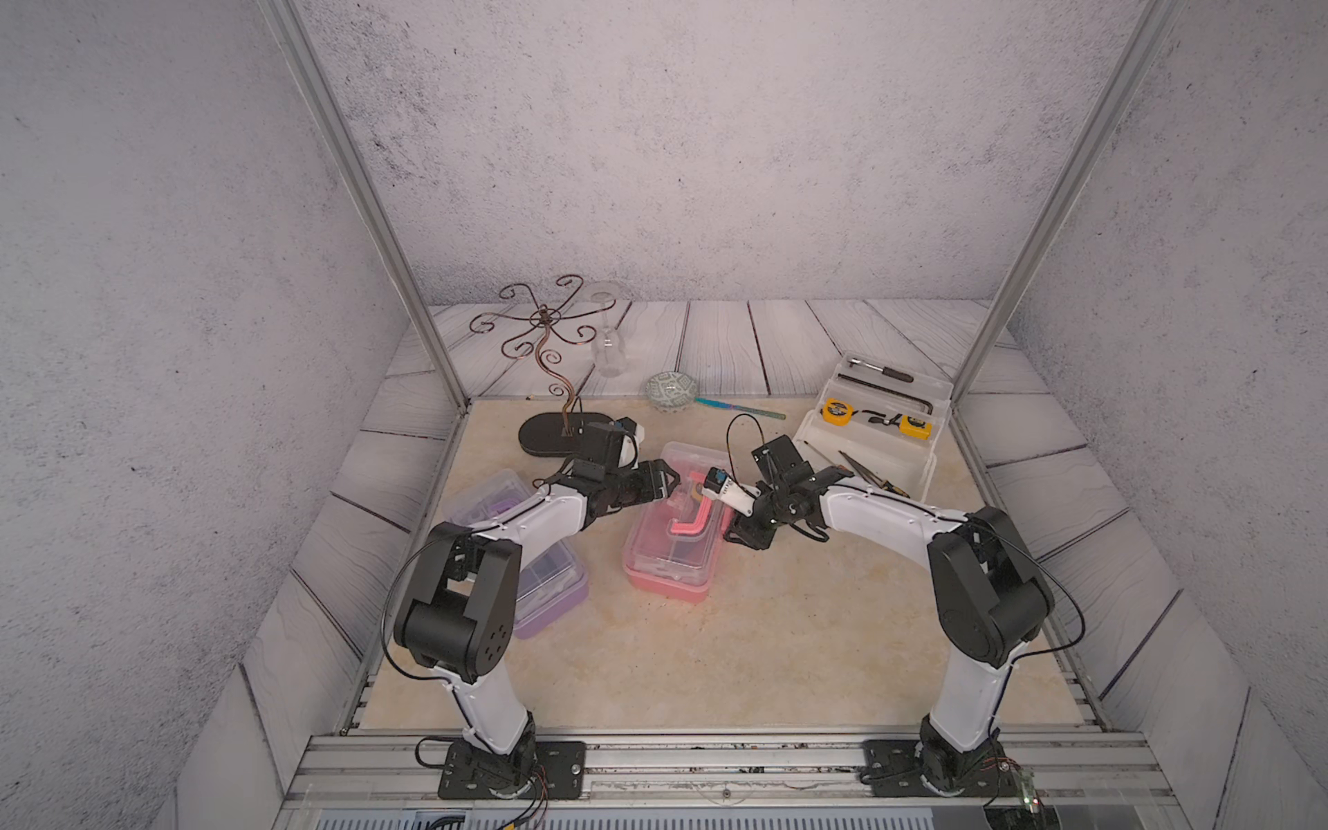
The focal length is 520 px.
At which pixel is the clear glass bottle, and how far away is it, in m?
(609, 351), 1.064 m
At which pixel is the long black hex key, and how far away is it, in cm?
(929, 405), 106.0 cm
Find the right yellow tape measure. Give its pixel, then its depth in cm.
(924, 432), 103.5 cm
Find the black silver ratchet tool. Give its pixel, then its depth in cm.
(852, 361), 114.0 cm
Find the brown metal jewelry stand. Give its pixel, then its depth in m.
(564, 431), 1.144 m
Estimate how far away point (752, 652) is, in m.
0.864
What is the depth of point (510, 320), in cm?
93.1
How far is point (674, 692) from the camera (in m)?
0.819
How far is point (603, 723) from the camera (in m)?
0.791
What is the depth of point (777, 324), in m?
1.129
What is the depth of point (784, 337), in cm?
115.1
